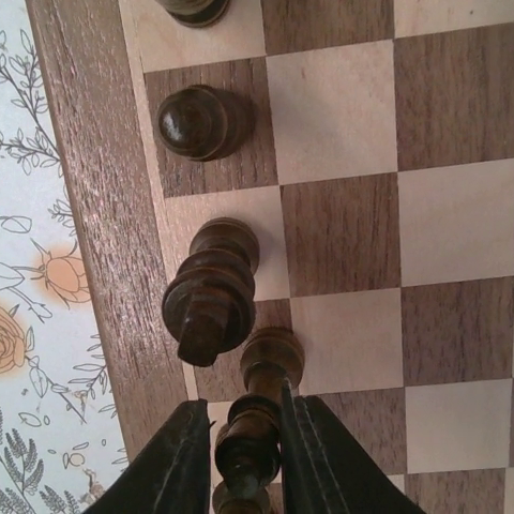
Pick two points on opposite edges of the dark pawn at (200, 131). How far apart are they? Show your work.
Actual size ≈ 1.3 cm
Edges: (193, 160), (213, 88)
Size in pixels = √((213 − 193)² + (160 − 88)²) = 75 px
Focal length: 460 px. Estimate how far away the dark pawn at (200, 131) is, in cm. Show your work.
Distance = focal length × actual size / size in pixels = 460 × 1.3 / 75 = 8.0 cm
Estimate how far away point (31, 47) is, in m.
0.13
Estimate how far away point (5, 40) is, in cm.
13.3
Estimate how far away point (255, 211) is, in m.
0.12
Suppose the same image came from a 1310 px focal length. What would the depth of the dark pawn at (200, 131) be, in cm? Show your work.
Distance = focal length × actual size / size in pixels = 1310 × 1.3 / 75 = 22.7 cm
